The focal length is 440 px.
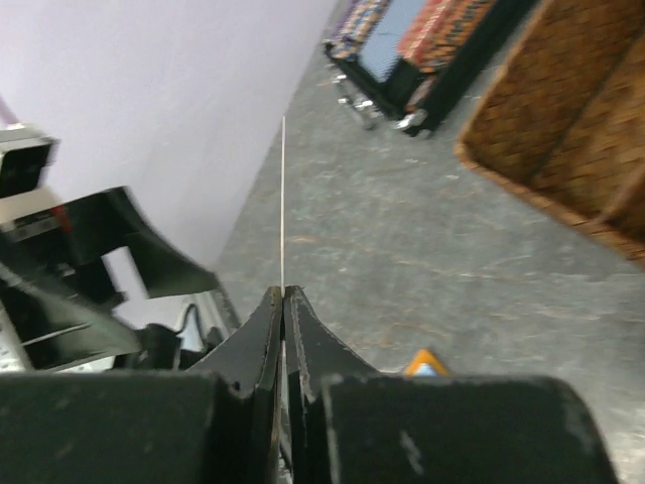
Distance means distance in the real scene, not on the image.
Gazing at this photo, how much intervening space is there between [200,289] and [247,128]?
1.756 feet

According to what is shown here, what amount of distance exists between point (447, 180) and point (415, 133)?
58 mm

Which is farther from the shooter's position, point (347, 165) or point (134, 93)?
point (134, 93)

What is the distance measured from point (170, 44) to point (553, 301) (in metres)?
0.700

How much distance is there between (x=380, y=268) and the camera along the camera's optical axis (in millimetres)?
417

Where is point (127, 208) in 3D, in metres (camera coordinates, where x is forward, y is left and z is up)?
(0.352, 0.163, 0.028)

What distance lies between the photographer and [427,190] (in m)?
0.400

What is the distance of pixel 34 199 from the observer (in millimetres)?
308

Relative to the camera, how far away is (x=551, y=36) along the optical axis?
264 millimetres

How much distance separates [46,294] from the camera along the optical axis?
0.827ft

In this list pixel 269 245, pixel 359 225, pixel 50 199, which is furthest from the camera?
pixel 269 245

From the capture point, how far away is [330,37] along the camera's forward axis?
1.923 ft

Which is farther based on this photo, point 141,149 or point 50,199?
point 141,149

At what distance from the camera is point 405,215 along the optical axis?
1.352 feet

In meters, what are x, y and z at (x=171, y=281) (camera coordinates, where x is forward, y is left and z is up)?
(0.352, 0.125, -0.033)

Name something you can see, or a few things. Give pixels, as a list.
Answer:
- credit card [283,202]

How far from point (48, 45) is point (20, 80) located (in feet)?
0.229

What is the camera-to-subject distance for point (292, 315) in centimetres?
11.0
